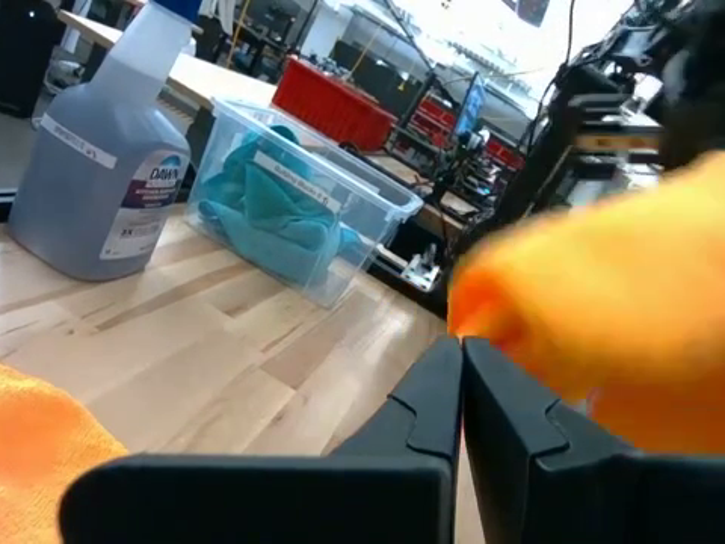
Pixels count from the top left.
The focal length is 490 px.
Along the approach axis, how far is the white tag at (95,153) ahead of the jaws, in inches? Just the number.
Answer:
10.4
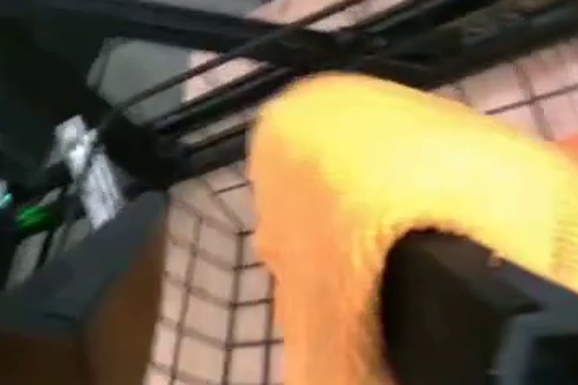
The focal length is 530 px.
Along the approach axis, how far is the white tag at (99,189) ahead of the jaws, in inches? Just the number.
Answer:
10.3
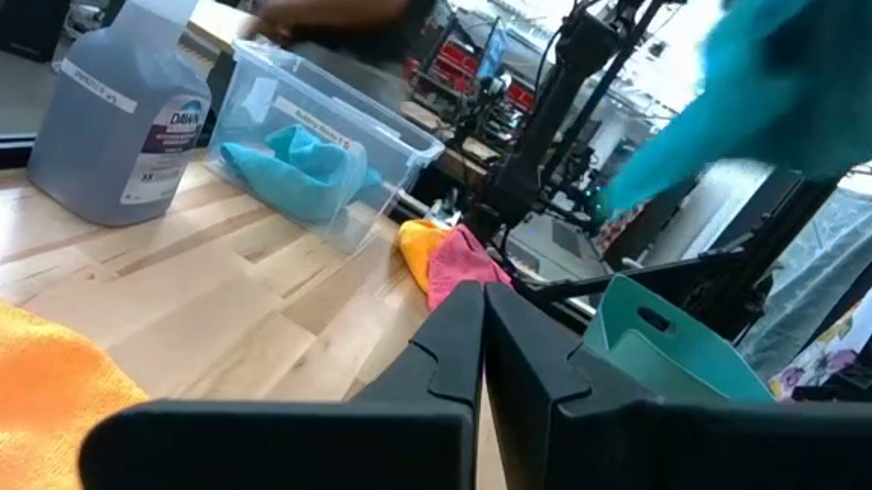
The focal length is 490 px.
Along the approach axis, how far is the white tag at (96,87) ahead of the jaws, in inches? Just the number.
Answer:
10.5
